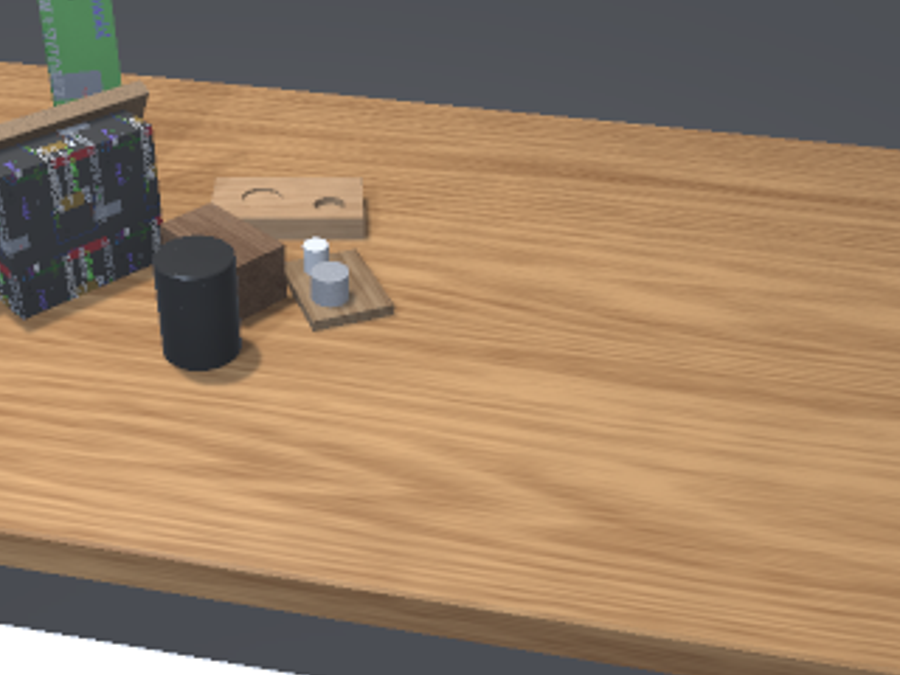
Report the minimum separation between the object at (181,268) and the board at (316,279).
About 48 mm.

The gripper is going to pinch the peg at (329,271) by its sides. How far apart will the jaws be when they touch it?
About 26 mm.

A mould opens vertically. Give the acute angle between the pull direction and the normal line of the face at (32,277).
About 90°.

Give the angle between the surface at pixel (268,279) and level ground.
About 90°.

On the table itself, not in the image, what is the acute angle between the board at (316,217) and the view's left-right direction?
About 5°.

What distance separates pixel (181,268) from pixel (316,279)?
About 105 mm.

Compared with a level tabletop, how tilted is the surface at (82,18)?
About 90°.

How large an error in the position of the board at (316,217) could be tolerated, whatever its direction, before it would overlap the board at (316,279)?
About 26 mm.

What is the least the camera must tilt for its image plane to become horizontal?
About 54°.

